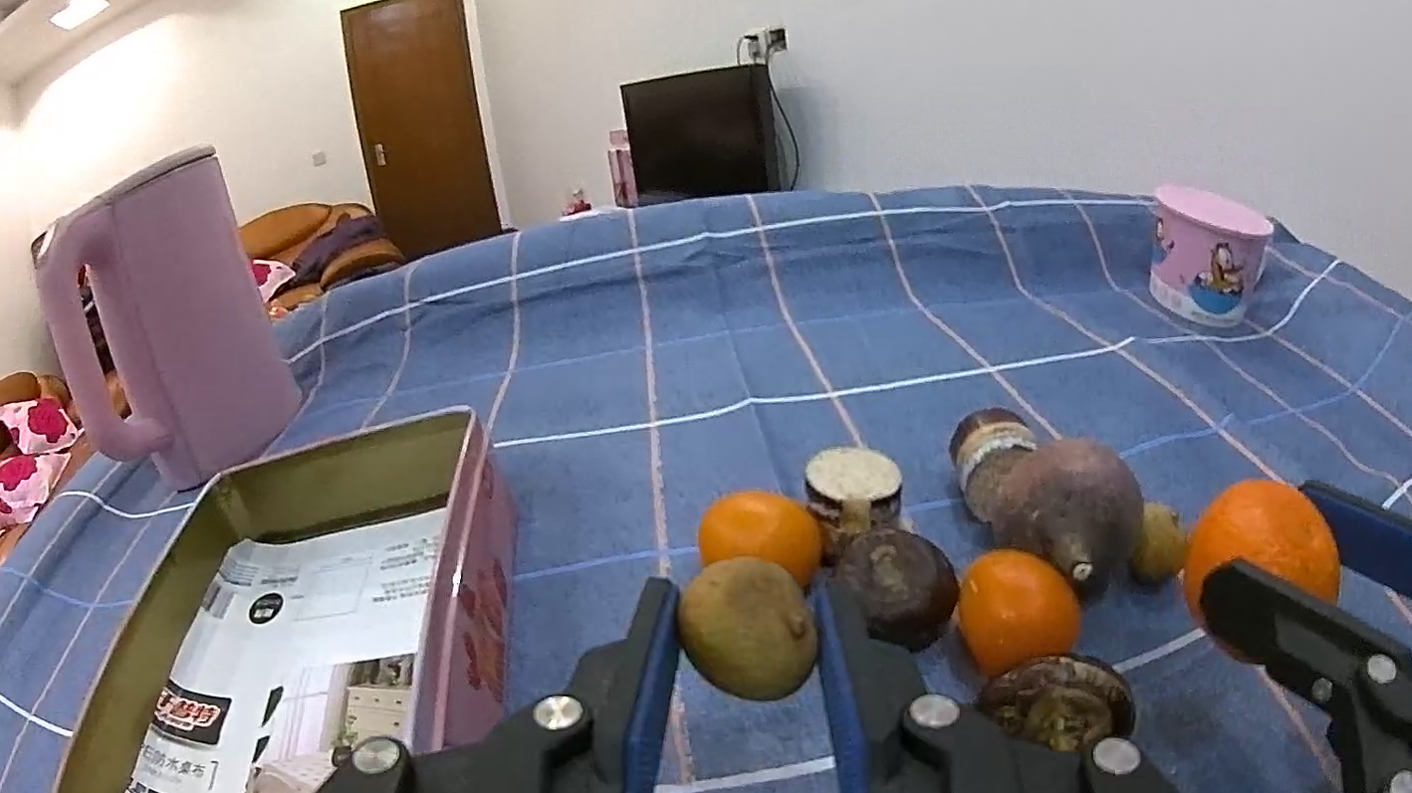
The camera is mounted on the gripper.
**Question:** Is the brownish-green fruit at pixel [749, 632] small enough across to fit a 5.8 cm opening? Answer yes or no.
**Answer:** Yes.

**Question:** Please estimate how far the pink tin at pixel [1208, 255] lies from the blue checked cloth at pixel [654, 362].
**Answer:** About 38.4 cm.

